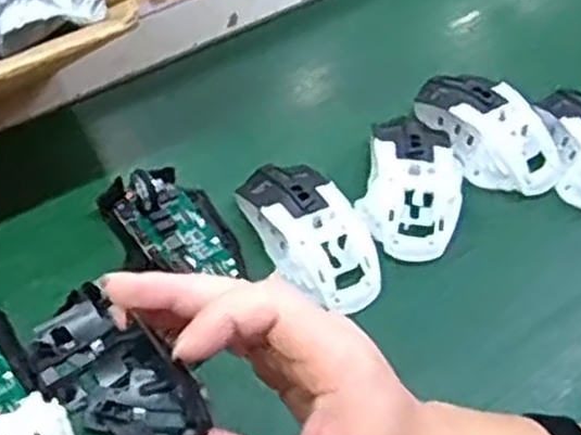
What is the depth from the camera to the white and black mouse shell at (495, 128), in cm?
58.9
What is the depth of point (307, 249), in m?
0.516
